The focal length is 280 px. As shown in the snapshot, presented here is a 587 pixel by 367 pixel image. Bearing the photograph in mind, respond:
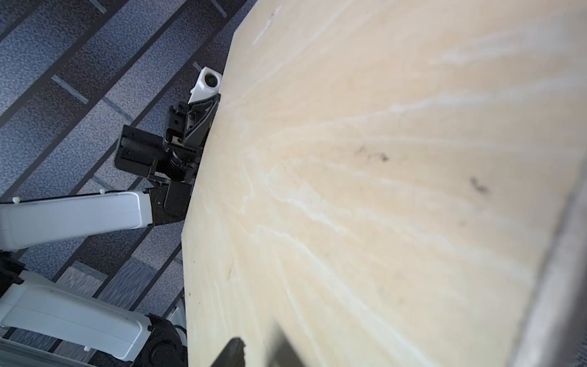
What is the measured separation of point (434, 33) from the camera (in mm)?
58

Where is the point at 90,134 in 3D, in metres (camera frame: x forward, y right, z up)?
(0.672, -0.456, 0.102)

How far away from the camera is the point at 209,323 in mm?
171

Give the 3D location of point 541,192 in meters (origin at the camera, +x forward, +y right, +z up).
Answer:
(0.038, 0.035, -0.001)

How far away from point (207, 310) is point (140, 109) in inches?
25.80

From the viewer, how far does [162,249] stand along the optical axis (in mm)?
783

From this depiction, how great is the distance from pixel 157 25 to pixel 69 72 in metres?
0.21

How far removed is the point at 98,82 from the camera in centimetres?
66.5

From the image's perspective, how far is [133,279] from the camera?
76.1 cm

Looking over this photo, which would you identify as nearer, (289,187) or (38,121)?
(289,187)

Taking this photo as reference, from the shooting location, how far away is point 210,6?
0.76m

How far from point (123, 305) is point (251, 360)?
80.8cm

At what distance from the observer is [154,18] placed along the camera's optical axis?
0.70 meters

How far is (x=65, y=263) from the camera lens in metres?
0.69

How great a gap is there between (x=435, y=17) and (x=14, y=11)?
0.82m

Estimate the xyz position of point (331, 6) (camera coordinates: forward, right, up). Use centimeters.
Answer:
(11.1, 1.5, 6.4)

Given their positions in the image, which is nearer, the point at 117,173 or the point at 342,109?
the point at 342,109

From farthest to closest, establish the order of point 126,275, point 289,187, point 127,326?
point 126,275 → point 127,326 → point 289,187

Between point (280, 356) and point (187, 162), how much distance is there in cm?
43.3

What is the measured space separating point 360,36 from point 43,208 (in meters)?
0.47

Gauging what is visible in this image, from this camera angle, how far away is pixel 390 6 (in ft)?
0.24

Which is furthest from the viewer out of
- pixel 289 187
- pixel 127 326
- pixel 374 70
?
pixel 127 326

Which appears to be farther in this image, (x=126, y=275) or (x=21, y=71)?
(x=126, y=275)
